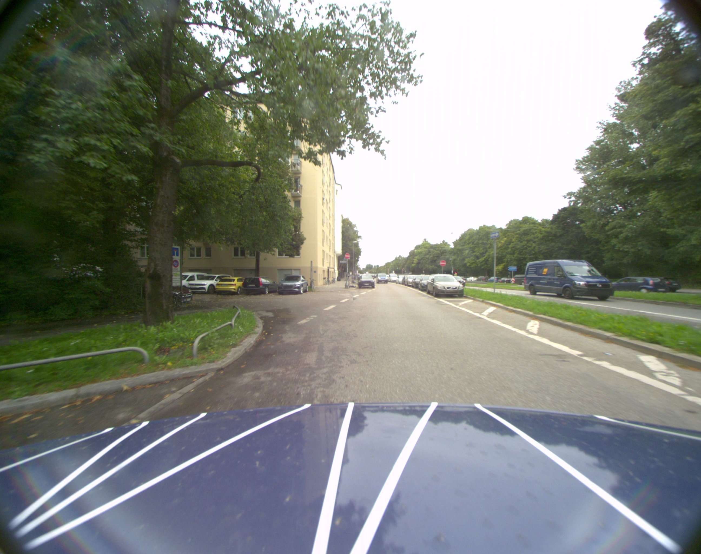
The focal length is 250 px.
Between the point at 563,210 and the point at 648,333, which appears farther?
the point at 563,210

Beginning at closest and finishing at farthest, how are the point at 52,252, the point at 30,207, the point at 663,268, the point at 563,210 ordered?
the point at 30,207
the point at 52,252
the point at 663,268
the point at 563,210

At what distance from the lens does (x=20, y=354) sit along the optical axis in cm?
448

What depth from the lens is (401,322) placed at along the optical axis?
8031 millimetres

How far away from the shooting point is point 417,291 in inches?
825

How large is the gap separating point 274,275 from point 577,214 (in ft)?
178

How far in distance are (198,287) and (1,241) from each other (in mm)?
12537

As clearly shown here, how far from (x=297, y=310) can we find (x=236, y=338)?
5.99 m

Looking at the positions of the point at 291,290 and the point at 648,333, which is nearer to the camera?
the point at 648,333

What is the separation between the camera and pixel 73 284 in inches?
342

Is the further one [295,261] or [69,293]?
[295,261]

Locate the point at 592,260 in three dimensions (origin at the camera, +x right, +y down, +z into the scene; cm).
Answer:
(4114, -333, 4208)

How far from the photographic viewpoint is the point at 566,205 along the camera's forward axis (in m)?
47.5

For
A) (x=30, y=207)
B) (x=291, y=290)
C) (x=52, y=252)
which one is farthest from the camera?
(x=291, y=290)

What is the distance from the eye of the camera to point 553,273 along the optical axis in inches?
642

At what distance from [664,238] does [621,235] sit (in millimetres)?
7639

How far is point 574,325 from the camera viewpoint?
6443mm

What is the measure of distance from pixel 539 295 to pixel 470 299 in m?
7.37

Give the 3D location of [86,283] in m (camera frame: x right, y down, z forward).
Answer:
(-9.50, 0.13, 8.81)

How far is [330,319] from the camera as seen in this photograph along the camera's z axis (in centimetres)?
916

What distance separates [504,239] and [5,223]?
80265 millimetres

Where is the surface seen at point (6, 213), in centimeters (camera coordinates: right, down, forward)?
(-967, -185, 690)

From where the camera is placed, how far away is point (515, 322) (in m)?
7.71
